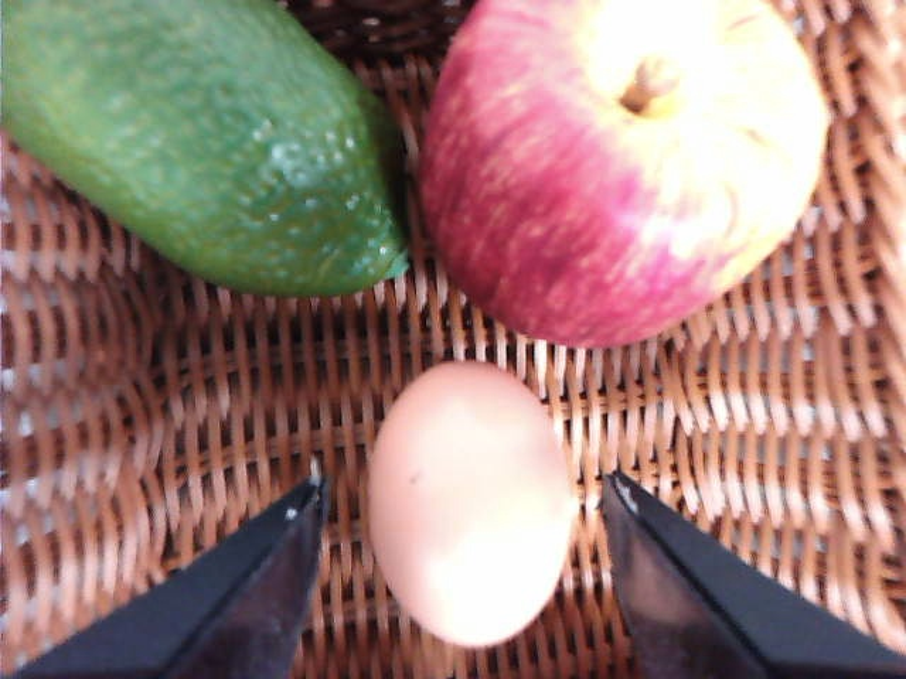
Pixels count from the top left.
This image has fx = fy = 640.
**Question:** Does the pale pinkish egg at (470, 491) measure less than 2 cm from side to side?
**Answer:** no

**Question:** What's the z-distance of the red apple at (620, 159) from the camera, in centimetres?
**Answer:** 9.4 cm

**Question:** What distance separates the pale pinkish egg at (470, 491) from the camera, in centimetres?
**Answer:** 12.4 cm

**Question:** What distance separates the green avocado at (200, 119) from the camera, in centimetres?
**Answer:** 10.2 cm

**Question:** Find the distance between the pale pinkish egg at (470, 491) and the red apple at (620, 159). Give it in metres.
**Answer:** 0.067 m

